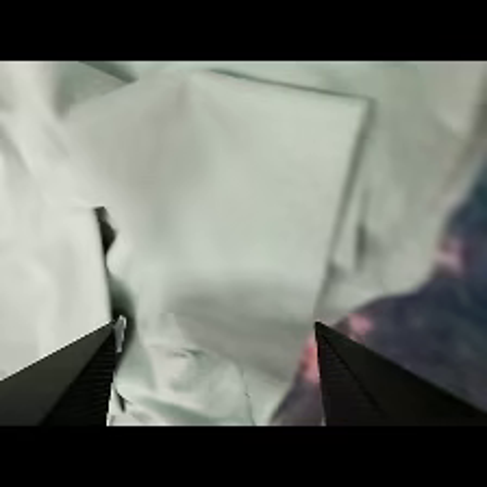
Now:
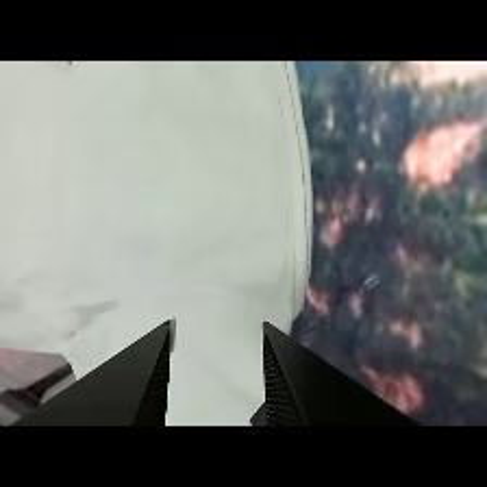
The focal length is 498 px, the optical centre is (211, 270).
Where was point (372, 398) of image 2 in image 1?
on the gripper
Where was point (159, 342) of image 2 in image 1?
on the gripper
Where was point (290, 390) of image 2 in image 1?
on the gripper
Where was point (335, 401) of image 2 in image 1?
on the gripper
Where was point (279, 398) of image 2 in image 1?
on the gripper
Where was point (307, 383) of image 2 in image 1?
on the gripper
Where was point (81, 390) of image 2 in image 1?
on the gripper
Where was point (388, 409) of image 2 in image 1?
on the gripper
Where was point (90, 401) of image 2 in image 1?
on the gripper
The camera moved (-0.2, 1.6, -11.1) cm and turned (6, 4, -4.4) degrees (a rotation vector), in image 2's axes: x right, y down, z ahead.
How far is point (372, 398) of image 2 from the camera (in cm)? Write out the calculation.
In image 1: it moves with the camera, so can't triangulate
Estimated depth ≈ 13.4 cm
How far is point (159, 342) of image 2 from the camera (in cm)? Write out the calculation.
In image 1: it moves with the camera, so can't triangulate
Estimated depth ≈ 17.2 cm
